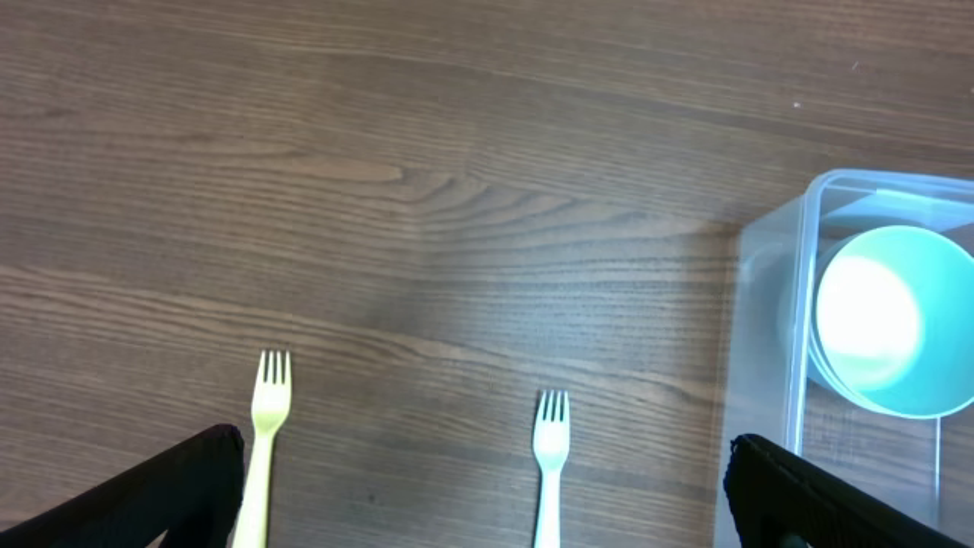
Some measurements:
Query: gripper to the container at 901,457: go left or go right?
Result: Right
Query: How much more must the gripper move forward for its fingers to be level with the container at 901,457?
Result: 194 millimetres
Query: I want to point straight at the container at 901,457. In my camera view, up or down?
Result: Down
